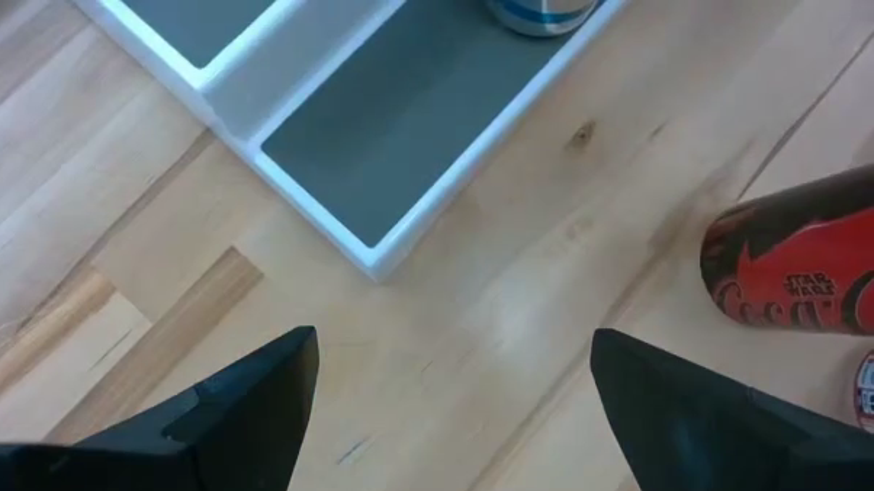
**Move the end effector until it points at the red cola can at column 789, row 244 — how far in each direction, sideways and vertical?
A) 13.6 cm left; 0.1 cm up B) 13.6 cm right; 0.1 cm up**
B

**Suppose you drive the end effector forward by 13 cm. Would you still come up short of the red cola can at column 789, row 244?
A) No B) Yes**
A

